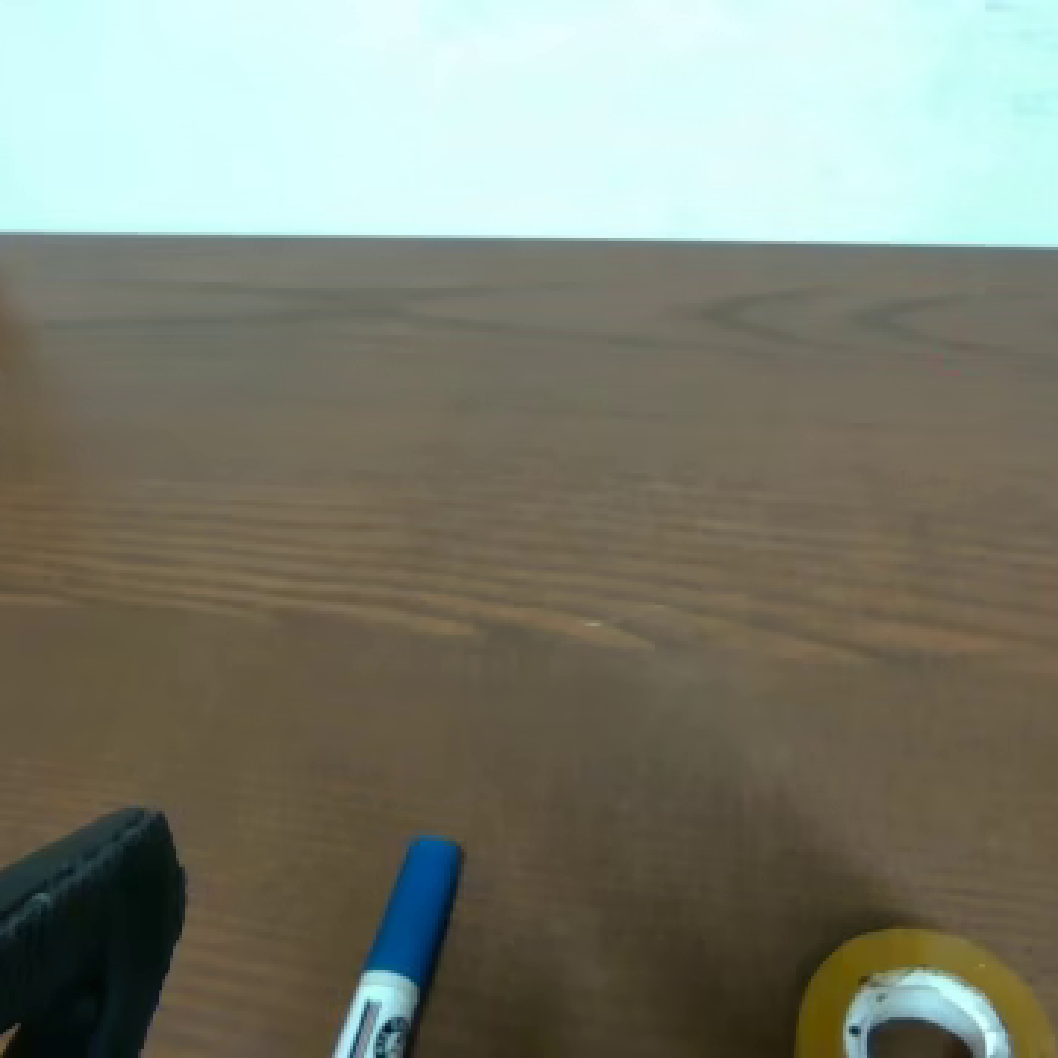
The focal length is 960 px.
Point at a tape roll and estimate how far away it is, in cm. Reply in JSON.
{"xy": [918, 974], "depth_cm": 21.9}
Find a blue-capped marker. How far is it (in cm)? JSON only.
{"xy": [395, 980], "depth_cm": 22.5}
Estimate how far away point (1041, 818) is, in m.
0.269
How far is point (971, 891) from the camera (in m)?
0.253
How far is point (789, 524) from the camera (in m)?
0.373
